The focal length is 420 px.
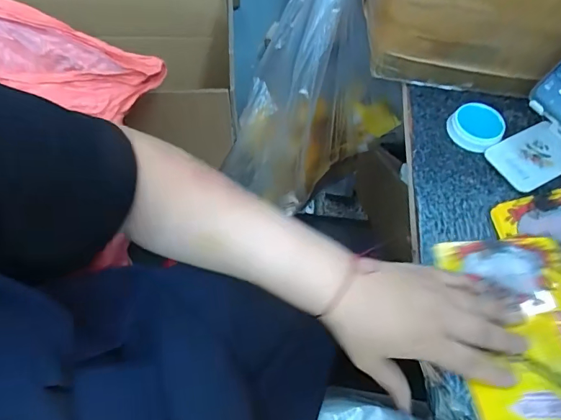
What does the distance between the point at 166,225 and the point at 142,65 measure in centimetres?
23.8

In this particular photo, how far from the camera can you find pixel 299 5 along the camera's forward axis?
0.616 meters

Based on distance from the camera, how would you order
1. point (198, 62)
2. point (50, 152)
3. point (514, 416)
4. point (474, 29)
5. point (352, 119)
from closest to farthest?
point (50, 152) < point (514, 416) < point (474, 29) < point (352, 119) < point (198, 62)

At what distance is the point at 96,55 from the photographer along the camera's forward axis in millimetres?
516

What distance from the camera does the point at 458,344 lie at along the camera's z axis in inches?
13.66

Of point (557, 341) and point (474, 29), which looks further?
point (474, 29)

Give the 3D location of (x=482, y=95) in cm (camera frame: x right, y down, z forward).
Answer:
(25.1, -14.2, 52.2)

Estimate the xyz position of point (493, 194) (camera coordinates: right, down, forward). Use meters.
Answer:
(0.229, -0.017, 0.453)

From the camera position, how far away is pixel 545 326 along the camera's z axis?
38.2 centimetres

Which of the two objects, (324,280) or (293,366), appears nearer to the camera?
(324,280)

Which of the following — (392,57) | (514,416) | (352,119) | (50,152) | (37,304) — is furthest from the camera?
(352,119)

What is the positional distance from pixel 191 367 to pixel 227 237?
0.202 m

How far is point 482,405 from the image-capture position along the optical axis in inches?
13.60

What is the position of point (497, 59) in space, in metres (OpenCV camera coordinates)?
(0.247, -0.172, 0.479)

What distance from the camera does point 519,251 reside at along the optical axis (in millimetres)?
415

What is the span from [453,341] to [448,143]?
23.9cm

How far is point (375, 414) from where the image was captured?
18.75 inches

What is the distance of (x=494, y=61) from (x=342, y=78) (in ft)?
0.942

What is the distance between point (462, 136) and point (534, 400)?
280mm

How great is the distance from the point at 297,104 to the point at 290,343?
0.404m

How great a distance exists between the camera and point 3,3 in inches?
20.97

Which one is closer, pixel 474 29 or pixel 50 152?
pixel 50 152

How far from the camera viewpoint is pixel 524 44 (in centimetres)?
45.8
